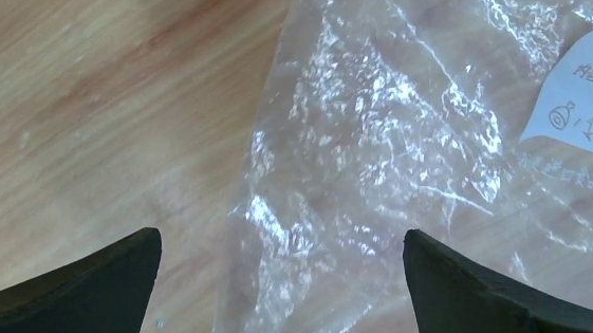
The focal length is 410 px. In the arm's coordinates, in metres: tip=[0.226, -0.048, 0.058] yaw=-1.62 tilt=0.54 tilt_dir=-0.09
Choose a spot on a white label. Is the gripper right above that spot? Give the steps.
White label: at (587, 109)
Where the gripper would land: (281, 196)
Offset right in the picture: about 0.137 m
Offset up in the picture: about 0.041 m
Picture right, in the arm's axes = (cos(yaw), sin(yaw)) = (cos(-1.62), sin(-1.62)) = (-0.049, -0.999)
Picture up, in the arm's axes = (-sin(yaw), cos(yaw)) = (0.999, -0.049)
Move = offset right * picture right + offset up * picture up = 0.137 * (-0.049, -0.999) + 0.041 * (0.999, -0.049) = (0.034, -0.139) m
New position = tip + move = (0.226, -0.048) + (0.034, -0.139) = (0.260, -0.187) m
Distance to move = sqrt(0.034^2 + (-0.139)^2) = 0.143 m
Lined up (within 0.02 m)? 0.143 >= 0.02, so no
